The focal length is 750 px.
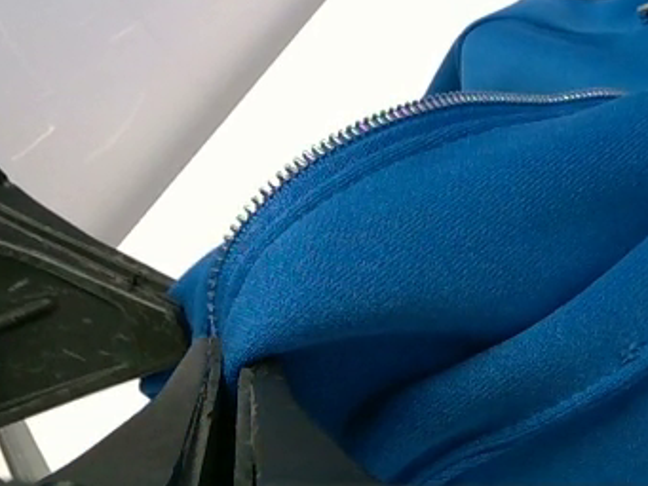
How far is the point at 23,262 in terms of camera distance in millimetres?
178

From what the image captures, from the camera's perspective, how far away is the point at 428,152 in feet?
0.504

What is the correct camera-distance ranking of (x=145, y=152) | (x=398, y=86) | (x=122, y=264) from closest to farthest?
(x=122, y=264), (x=398, y=86), (x=145, y=152)

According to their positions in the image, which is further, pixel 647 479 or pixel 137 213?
pixel 137 213

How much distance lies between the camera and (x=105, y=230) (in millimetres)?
855

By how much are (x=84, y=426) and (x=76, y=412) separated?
2.6 cm

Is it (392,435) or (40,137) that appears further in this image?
(40,137)

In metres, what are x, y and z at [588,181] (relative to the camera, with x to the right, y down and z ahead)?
(0.052, -0.012, 0.151)

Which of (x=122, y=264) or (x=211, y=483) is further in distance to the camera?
(x=122, y=264)

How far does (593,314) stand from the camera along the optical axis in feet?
0.463

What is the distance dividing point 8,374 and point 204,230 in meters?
0.553

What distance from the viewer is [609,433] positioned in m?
0.149

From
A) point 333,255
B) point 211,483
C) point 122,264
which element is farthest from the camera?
point 122,264

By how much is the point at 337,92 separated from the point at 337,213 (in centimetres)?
62.4

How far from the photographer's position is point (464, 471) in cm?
14.1

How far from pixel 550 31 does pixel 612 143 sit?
14.07 inches

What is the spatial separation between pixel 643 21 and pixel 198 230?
42.7cm

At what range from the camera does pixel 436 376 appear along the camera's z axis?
141 mm

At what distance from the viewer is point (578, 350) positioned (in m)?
0.139

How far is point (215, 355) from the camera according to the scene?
0.436 feet

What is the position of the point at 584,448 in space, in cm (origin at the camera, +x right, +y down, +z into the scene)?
(5.1, 4.0, 14.8)

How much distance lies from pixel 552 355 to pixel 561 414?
1.1 centimetres

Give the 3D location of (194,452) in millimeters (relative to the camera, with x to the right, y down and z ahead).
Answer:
(-16, 27, 93)
